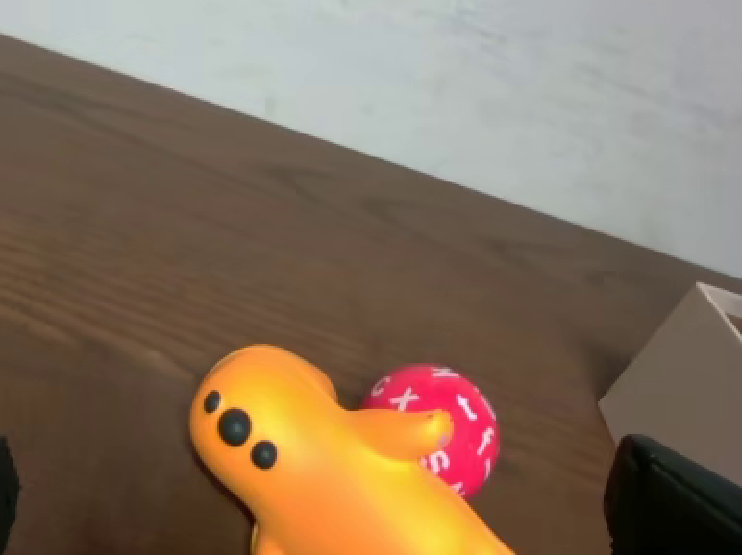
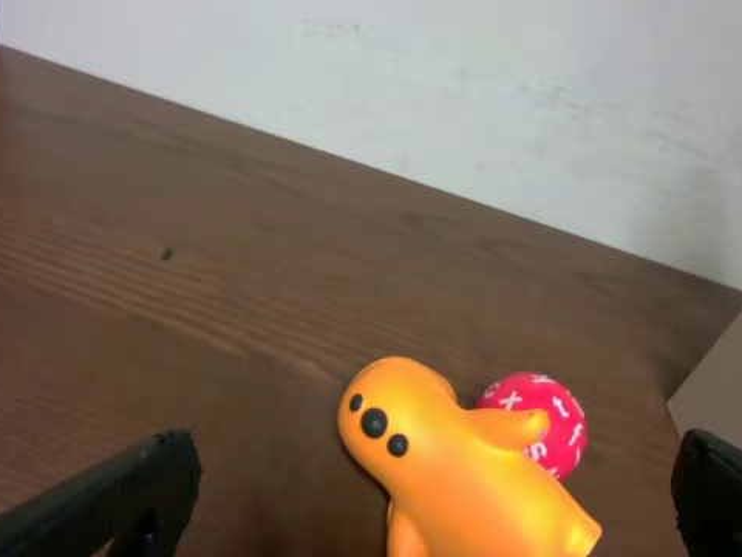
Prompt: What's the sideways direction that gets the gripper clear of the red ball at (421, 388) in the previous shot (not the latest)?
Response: Left.

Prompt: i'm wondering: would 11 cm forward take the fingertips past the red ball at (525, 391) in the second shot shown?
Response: Nope.

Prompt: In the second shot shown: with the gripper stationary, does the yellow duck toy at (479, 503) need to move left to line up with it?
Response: Yep.

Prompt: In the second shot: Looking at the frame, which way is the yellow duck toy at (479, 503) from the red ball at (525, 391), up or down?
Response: Down.

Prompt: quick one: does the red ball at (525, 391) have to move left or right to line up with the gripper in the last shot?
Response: Left.

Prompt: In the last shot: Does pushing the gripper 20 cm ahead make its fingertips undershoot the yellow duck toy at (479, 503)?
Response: Nope.

